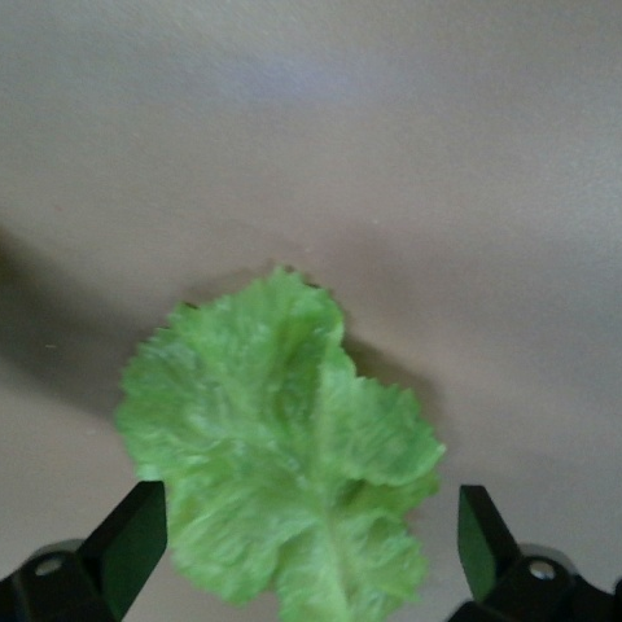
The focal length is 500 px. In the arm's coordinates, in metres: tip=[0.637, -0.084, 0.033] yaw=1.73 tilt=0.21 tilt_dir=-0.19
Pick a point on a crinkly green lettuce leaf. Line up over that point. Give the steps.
Crinkly green lettuce leaf: at (280, 447)
Spot straight below the gripper: (321, 465)
Error right in the image ~ -0.015 m
Error up in the image ~ 0.005 m
Image right, in the arm's axes = (cos(yaw), sin(yaw)) = (cos(1.73), sin(1.73)) = (-0.159, 0.987)
Image up, in the arm's axes = (-sin(yaw), cos(yaw)) = (-0.987, -0.159)
Move = error right * image right + error up * image up = -0.015 * (-0.159, 0.987) + 0.005 * (-0.987, -0.159) = (-0.003, -0.016) m
New position = tip + move = (0.637, -0.084) + (-0.003, -0.016) = (0.634, -0.100) m
Length of the move = sqrt((-0.003)**2 + (-0.016)**2) = 0.016 m
Lined up before the move (within 0.02 m)? 0.016 < 0.02, so yes
